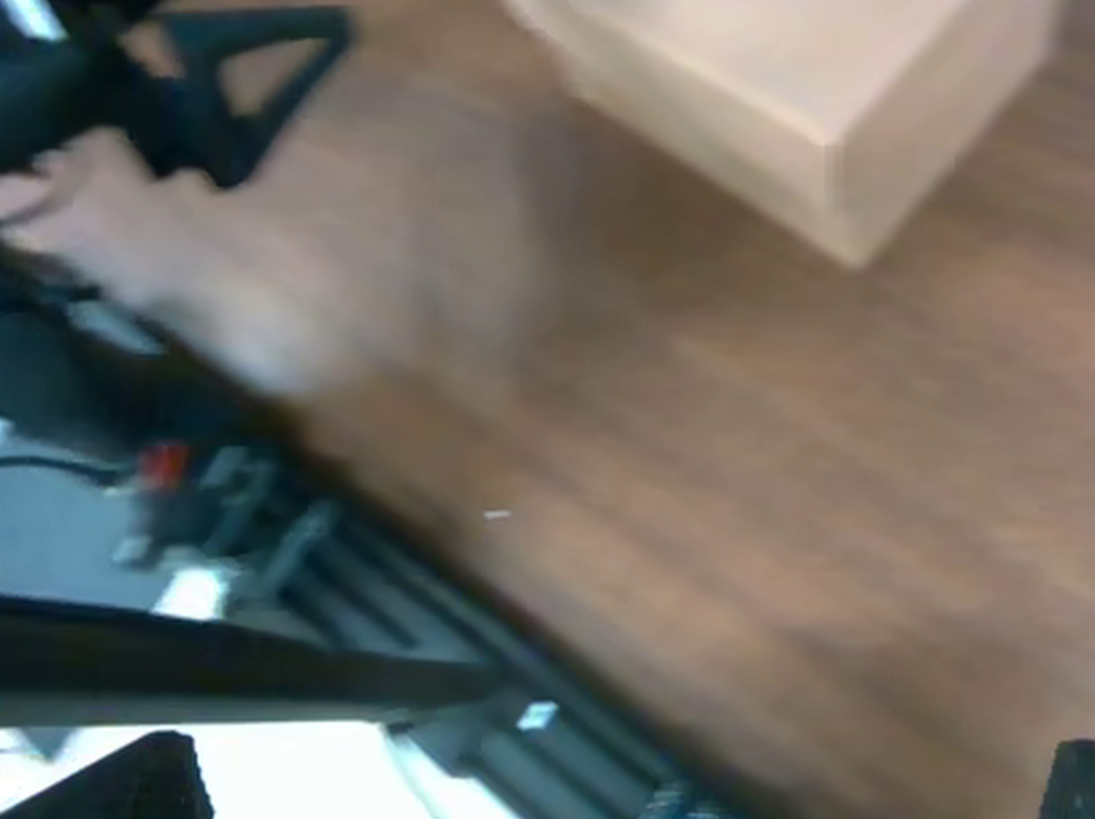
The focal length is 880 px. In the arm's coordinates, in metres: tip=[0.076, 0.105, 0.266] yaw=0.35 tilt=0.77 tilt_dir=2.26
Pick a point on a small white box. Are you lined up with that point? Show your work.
Small white box: at (817, 79)
Spot straight below the gripper: (846, 732)
Offset right in the picture ~ 0.013 m (as if seen from straight overhead; perspective puts the point's pixel left of the landing spot)
Offset up in the picture ~ 0.225 m
Picture right, in the arm's axes = (cos(yaw), sin(yaw)) = (cos(0.35), sin(0.35)) = (0.939, 0.343)
Picture up, in the arm's axes = (-sin(yaw), cos(yaw)) = (-0.343, 0.939)
Move = offset right * picture right + offset up * picture up = 0.013 * (0.939, 0.343) + 0.225 * (-0.343, 0.939) = (-0.065, 0.216) m
New position = tip + move = (0.076, 0.105) + (-0.065, 0.216) = (0.011, 0.321) m
Distance to move = sqrt((-0.065)**2 + 0.216**2) = 0.226 m
Lined up (within 0.02 m)? 0.226 >= 0.02, so no
